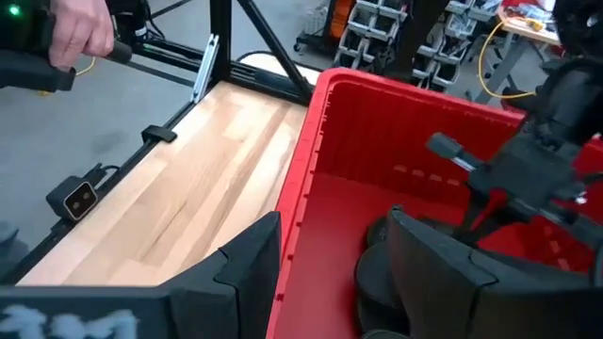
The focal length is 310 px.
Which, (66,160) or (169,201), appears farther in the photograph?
(66,160)

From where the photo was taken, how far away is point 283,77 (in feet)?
2.437

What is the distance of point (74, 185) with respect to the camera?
1.365ft

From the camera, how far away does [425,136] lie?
1.589ft

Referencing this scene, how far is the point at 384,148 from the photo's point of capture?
0.515 m

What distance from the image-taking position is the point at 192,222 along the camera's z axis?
46.6cm

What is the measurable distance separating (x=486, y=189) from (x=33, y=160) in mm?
1882

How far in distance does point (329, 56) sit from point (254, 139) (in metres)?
2.309

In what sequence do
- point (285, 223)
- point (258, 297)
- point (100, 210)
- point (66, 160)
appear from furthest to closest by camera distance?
point (66, 160) > point (100, 210) > point (285, 223) > point (258, 297)

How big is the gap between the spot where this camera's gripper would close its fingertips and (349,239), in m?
0.394

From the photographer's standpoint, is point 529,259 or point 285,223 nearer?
point 285,223

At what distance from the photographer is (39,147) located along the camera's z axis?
1.521 meters

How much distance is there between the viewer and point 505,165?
0.959ft

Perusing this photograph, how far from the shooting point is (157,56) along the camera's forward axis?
739 millimetres

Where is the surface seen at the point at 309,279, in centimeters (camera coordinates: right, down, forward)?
(1.0, 15.2, 43.3)

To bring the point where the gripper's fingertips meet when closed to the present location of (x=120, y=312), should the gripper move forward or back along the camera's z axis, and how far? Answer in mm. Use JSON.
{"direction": "back", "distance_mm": 73}

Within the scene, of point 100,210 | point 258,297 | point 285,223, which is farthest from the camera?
point 100,210

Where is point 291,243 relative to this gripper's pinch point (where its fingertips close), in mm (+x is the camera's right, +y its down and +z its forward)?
(-20, 42, 147)

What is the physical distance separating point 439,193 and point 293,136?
0.997ft

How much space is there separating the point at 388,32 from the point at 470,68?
3.608ft

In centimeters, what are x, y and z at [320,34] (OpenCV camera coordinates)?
(16.1, -119.7, 267.4)

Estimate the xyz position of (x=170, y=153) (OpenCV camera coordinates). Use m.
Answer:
(-0.237, -0.031, 0.549)

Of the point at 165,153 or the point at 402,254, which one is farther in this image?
the point at 165,153

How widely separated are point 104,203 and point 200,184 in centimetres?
14.2

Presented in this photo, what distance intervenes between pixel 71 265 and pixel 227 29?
51.2 cm

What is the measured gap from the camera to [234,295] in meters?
0.057

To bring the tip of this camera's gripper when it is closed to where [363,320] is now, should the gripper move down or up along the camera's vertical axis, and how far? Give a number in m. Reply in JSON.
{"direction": "down", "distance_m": 0.170}
